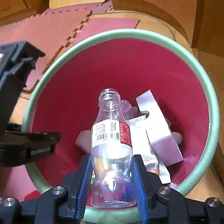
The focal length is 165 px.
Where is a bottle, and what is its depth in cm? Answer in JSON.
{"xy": [110, 151], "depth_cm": 11.0}
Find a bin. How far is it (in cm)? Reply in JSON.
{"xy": [212, 108], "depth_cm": 15.4}
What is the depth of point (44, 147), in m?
0.150
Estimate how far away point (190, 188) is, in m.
0.126
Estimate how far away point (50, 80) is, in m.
0.235
